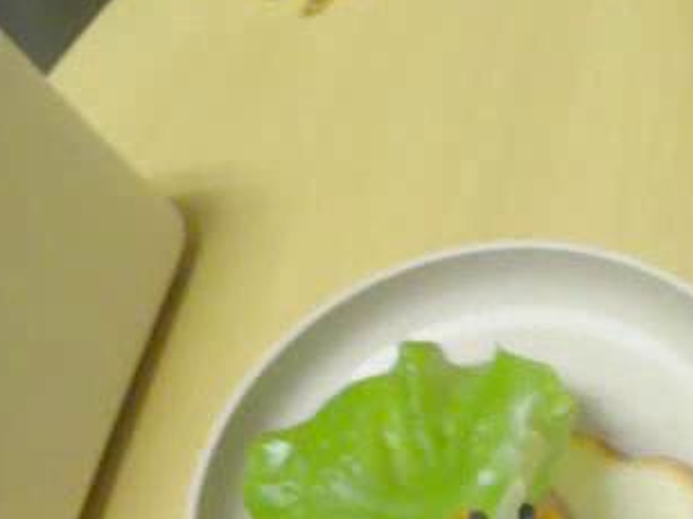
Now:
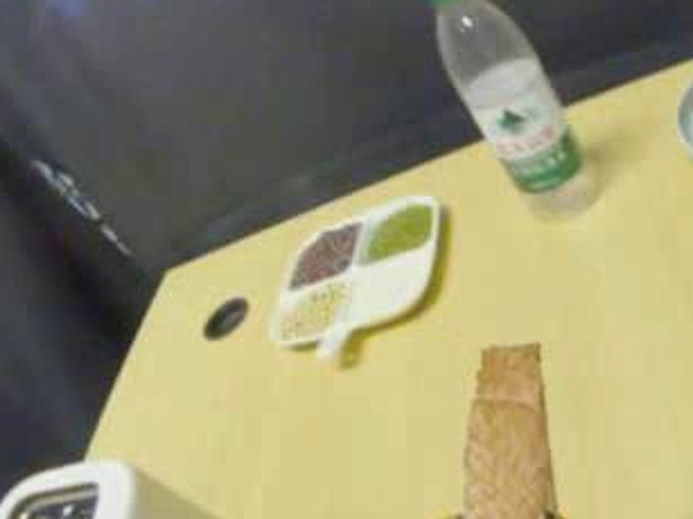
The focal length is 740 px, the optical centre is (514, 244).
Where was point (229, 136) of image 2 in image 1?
out of view
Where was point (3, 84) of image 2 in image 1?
out of view
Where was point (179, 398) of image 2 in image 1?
[138, 39]
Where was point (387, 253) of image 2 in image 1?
out of view
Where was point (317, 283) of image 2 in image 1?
out of view
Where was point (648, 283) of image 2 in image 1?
out of view
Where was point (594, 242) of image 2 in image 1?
out of view
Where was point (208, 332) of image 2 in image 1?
out of view
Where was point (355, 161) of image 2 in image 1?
out of view
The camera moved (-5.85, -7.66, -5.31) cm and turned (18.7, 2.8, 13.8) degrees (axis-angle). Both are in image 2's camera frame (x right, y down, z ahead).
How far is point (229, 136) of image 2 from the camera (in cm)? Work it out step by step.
Same point in image 1: out of view, so can't triangulate
Depth by eye ≈ 85.8 cm
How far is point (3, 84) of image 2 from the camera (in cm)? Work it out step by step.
Same point in image 1: out of view, so can't triangulate
Depth by eye ≈ 74.1 cm
